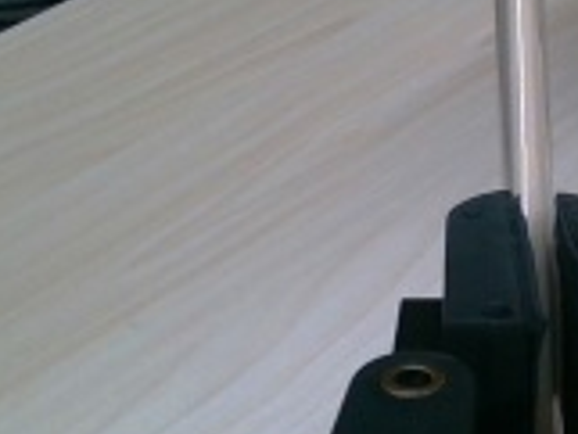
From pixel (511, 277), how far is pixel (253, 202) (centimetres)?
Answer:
Somewhere around 24.7 centimeters.
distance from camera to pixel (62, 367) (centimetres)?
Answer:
Depth: 31.0 centimeters.
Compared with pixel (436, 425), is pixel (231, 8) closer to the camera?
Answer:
No.
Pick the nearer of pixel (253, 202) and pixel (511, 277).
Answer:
Pixel (511, 277) is nearer.
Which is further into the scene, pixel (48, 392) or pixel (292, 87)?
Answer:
Pixel (292, 87) is further away.
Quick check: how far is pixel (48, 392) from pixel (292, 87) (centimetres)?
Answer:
Somewhere around 15.9 centimeters.
